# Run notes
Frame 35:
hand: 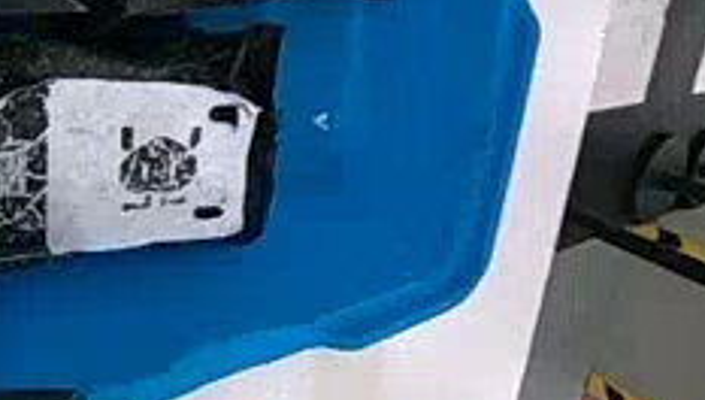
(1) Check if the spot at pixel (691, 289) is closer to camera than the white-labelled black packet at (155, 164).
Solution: no
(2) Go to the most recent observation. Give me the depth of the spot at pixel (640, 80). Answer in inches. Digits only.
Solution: 79.4
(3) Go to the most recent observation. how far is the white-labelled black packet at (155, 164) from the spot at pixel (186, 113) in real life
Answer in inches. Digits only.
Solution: 0.7
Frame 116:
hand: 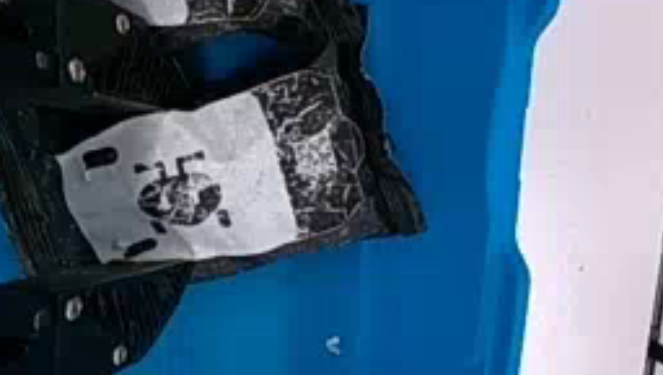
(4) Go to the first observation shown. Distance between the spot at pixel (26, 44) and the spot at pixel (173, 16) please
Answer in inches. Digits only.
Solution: 2.3
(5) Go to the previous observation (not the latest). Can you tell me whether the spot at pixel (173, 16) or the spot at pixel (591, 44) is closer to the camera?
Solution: spot at pixel (173, 16)
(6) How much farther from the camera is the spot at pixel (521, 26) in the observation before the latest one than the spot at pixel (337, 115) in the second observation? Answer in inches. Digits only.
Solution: 1.8
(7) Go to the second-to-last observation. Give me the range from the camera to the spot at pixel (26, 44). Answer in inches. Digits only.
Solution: 6.8
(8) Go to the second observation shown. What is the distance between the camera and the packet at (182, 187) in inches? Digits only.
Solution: 7.3
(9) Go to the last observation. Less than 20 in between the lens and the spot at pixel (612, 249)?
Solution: yes
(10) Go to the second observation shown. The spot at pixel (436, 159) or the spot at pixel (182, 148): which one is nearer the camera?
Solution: spot at pixel (182, 148)
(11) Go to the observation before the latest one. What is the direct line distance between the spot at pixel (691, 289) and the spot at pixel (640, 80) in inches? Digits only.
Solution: 29.5
